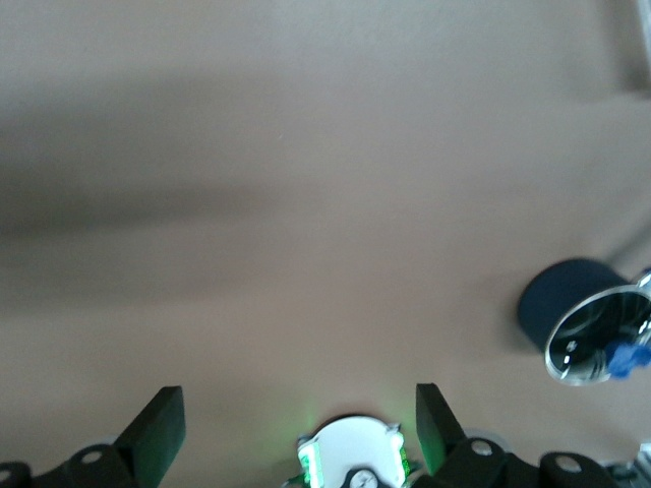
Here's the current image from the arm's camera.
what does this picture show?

it shows a gripper's view of a mostly bare pale surface with a dark navy, shiny-rimmed container at the right.

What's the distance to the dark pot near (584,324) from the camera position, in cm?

~57.8 cm

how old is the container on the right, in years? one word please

unknown

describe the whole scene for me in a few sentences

a plain beige-grey surface fills most of the view, with soft shadows across it. on the right there's a dark navy container with a shiny rim, tipped so its opening shows, with something bright blue at the opening. along the bottom edge are two black gripper fingers and a white part glowing green between them.

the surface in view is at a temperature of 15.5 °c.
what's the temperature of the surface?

the surface is at 15.5 °c.

